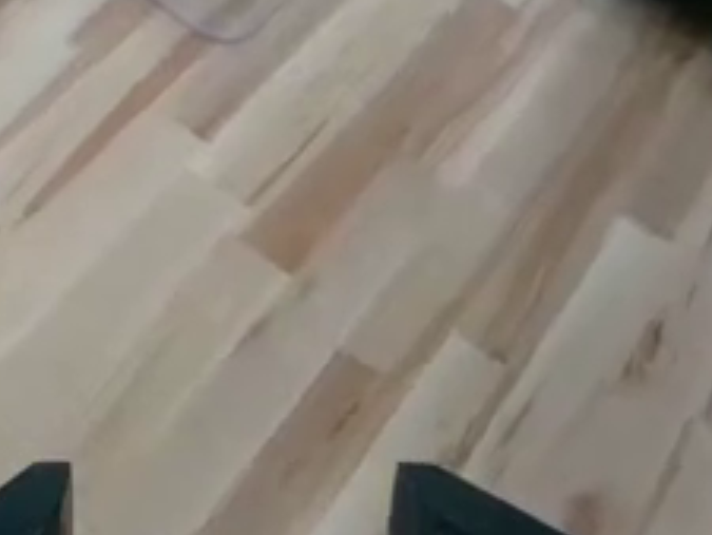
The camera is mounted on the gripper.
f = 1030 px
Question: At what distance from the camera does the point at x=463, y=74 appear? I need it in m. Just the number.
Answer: 0.701

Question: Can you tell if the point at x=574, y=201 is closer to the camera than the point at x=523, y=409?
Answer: no

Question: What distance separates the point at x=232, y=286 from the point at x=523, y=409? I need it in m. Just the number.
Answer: 0.171

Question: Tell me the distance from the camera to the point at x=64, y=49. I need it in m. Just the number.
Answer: 0.618

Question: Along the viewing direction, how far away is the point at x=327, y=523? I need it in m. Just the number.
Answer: 0.508

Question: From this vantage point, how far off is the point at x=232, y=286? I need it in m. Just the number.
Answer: 0.564

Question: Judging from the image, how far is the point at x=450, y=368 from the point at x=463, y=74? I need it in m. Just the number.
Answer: 0.219

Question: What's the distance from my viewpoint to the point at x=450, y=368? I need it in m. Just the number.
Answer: 0.578

